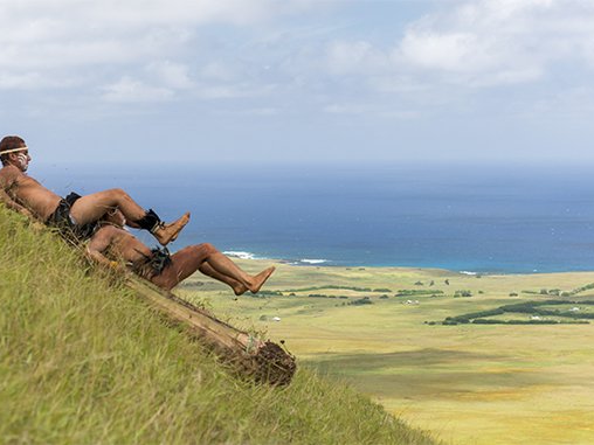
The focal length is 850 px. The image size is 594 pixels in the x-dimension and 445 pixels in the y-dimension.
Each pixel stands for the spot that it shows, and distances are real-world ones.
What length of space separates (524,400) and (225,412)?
92.8 feet

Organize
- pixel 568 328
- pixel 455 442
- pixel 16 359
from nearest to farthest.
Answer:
pixel 16 359 < pixel 455 442 < pixel 568 328

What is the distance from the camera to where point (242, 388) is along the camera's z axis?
942 cm

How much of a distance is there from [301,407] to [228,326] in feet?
5.05

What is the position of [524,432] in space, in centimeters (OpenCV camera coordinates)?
(680, 631, 2591)

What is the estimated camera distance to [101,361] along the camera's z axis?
676 cm

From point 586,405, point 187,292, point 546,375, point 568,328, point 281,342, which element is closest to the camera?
point 281,342

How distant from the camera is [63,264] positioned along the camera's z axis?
9.31 metres

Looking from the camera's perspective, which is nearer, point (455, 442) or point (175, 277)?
point (175, 277)

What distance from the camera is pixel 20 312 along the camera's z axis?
6798 millimetres

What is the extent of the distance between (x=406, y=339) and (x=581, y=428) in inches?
1472

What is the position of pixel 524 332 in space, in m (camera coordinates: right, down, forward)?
(19.24, 9.31, 73.26)

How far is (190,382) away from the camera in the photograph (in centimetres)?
741

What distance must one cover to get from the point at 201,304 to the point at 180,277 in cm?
176

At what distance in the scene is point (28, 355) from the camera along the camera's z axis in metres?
6.25

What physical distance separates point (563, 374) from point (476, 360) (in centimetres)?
691

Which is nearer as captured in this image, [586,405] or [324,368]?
[586,405]

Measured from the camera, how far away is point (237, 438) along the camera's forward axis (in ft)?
24.7

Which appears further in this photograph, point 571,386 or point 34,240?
point 571,386

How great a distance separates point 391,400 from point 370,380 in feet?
22.2

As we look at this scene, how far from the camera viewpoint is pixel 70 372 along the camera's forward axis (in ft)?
20.8

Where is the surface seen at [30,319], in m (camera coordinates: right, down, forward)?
(-2.13, 0.78, 6.77)

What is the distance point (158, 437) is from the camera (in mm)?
6154
